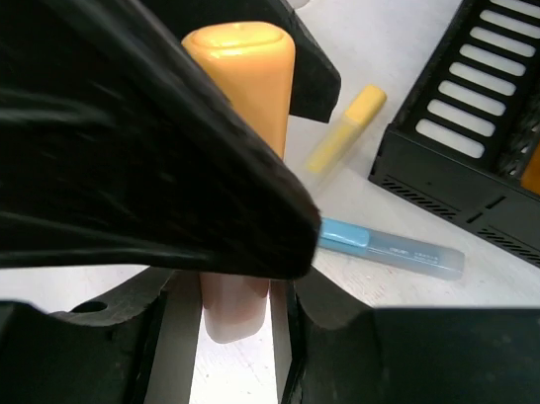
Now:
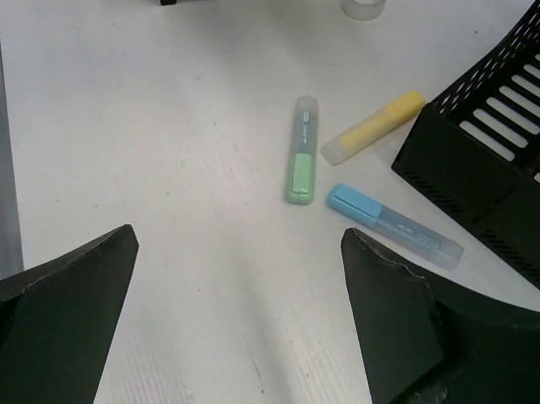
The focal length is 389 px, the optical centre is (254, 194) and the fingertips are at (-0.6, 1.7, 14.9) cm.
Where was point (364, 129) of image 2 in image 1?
[329, 147]
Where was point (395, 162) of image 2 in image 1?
[370, 175]
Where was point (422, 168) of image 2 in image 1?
[401, 180]
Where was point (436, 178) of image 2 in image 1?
[417, 188]
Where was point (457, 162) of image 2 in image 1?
[435, 176]
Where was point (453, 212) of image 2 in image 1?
[444, 215]
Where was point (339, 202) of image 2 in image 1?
[326, 241]
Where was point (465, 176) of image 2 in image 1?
[447, 187]
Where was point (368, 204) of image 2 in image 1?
[354, 234]
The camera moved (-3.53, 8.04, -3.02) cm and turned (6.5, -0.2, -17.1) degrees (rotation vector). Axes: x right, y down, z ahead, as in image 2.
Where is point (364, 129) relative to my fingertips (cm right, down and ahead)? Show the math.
In image 1: (329, 147)
Lens distortion: small
With the camera's turn undone = (329, 147) rotated by (-6.5, 0.2, 17.1) degrees = (334, 215)
Disparity in y = 215 − 129 = 86 px
Pixels from centre = 215 − 194 = 21 px
Depth = (focal length × move down − pixels from centre × move ahead) ÷ disparity = (389 × 8.04 − 21 × (-3.02)) ÷ 86 = (3127.56 − (-63.42)) ÷ 86 = 3190.98 ÷ 86 = 37.1 cm
Right of the camera = (x − centre x) × depth ÷ focal length = (364 − 254) × 37.1 ÷ 389 = 10.5 cm
Down from the camera = (y − centre y) × depth ÷ focal length = (129 − 194) × 37.1 ÷ 389 = -6.2 cm
From the fingertips = (right, down, depth) − fingertips = (10.5, -6.2, 37.1) − (-0.6, 1.7, 14.9) = (11.1, -7.9, 22.2) cm
Between the fingers? no
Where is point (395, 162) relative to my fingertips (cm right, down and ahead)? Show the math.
In image 1: (370, 175)
Lens distortion: small
With the camera's turn undone = (370, 175) rotated by (-6.5, 0.2, 17.1) degrees = (366, 254)
Disparity in y = 254 − 162 = 92 px
Pixels from centre = 254 − 194 = 60 px
Depth = (focal length × move down − pixels from centre × move ahead) ÷ disparity = (389 × 8.04 − 60 × (-3.02)) ÷ 92 = (3127.56 − (-181.2)) ÷ 92 = 3308.76 ÷ 92 = 36.0 cm
Right of the camera = (x − centre x) × depth ÷ focal length = (395 − 254) × 36.0 ÷ 389 = 13.0 cm
Down from the camera = (y − centre y) × depth ÷ focal length = (162 − 194) × 36.0 ÷ 389 = -3.0 cm
From the fingertips = (right, down, depth) − fingertips = (13.0, -3.0, 36.0) − (-0.6, 1.7, 14.9) = (13.6, -4.7, 21.1) cm
Between the fingers? no
